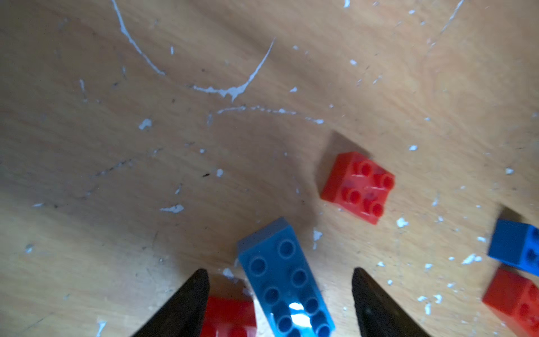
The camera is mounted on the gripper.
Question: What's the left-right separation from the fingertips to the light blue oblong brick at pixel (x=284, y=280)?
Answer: right by 0.2 inches

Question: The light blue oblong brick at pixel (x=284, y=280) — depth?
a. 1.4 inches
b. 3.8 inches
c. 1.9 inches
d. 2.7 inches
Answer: b

